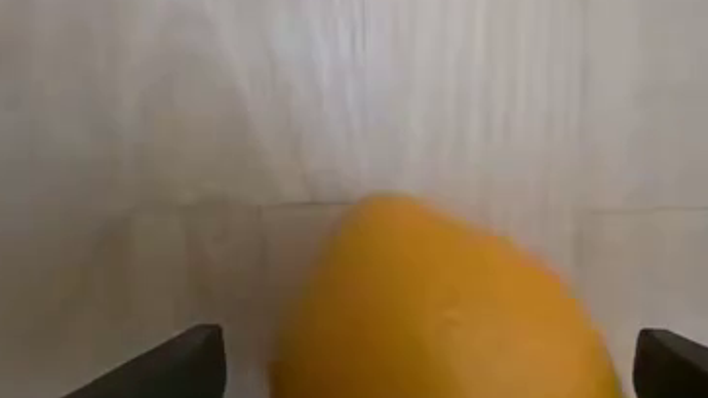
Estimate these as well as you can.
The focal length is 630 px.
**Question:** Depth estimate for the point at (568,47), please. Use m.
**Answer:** 0.134 meters

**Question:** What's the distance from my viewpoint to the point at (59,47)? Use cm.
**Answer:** 11.5 centimeters

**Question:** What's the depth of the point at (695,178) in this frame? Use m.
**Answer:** 0.142 meters

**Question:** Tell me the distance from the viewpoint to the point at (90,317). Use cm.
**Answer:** 11.8 centimeters

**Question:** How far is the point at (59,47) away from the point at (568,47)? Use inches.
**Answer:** 3.9 inches

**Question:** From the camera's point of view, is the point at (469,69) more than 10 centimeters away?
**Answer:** yes

